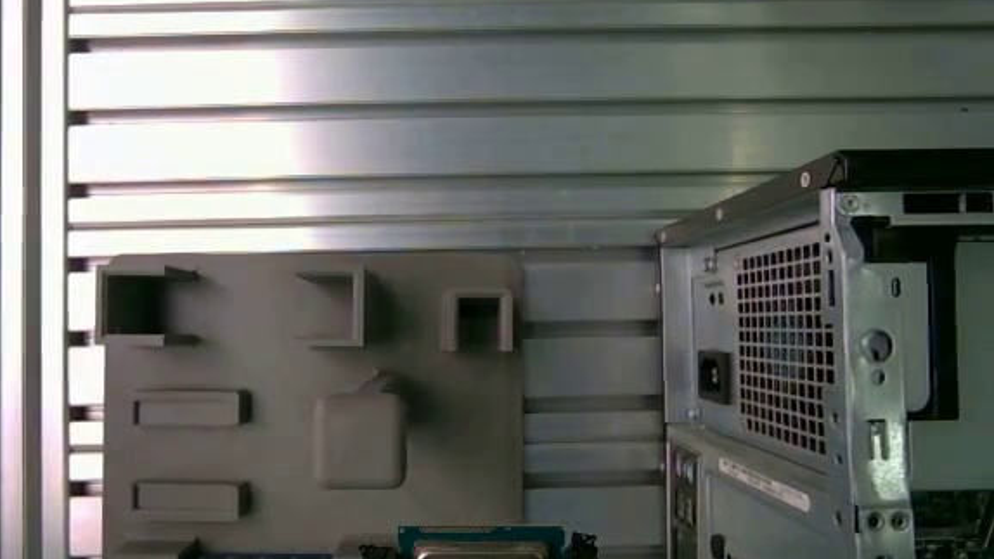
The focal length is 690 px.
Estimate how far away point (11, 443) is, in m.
0.36
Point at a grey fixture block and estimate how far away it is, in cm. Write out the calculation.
Position in the image: (170, 501)
Opposite edges: (134, 501), (245, 501)
Size in pixels = 245 - 134 = 111 px
Physical size ≈ 5.8 cm
Distance from the camera = focal length * physical size / size in pixels = 690 * 5.8 / 111 = 36.1 cm
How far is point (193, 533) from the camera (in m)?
0.35
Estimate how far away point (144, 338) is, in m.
0.32
